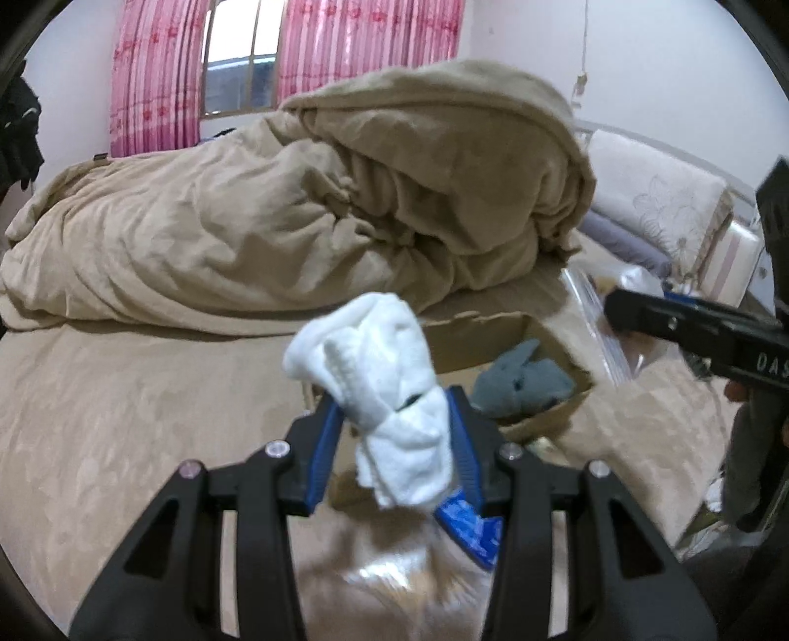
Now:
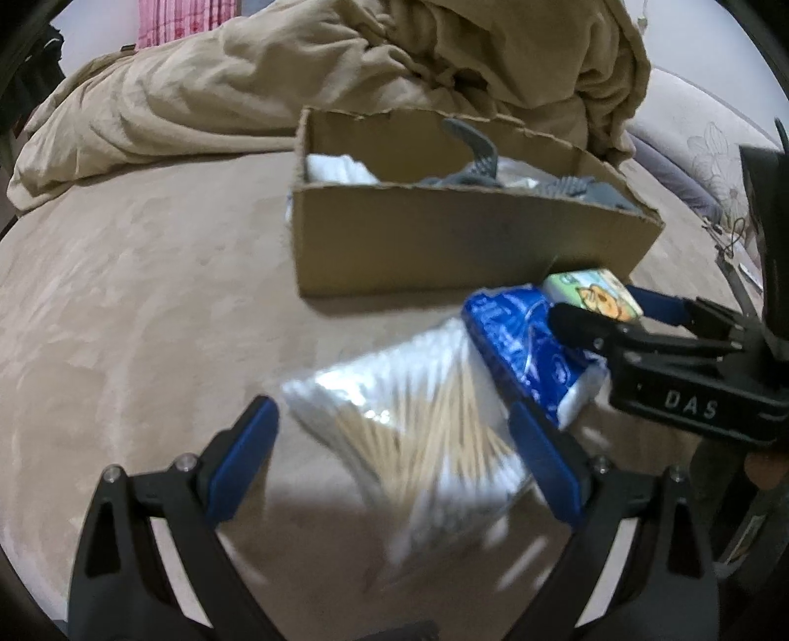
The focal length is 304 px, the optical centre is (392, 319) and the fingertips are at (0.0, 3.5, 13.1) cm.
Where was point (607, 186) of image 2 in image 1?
[549, 362]
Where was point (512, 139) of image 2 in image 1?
[466, 330]
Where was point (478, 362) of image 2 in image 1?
[452, 547]
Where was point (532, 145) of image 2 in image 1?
[484, 330]
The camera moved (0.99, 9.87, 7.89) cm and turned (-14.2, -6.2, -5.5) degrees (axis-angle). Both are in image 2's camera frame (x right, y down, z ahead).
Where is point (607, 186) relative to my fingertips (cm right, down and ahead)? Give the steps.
Match in image 1: (549, 362)
Lens distortion: too large to triangulate
Depth ≈ 17.2 cm
Right of the camera ≈ 16.4 cm
Down from the camera ≈ -10.2 cm
From the fingertips = (right, down, depth) - fingertips = (16.4, -10.2, 17.2) - (0.0, 3.5, 13.1) = (16.4, -13.7, 4.1) cm
Between the fingers? no
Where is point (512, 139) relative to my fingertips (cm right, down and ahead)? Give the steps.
Match in image 1: (466, 330)
Lens distortion: too large to triangulate
Depth ≈ 20.8 cm
Right of the camera ≈ 10.1 cm
Down from the camera ≈ -15.1 cm
From the fingertips = (right, down, depth) - fingertips = (10.1, -15.1, 20.8) - (0.0, 3.5, 13.1) = (10.1, -18.6, 7.7) cm
Between the fingers? no
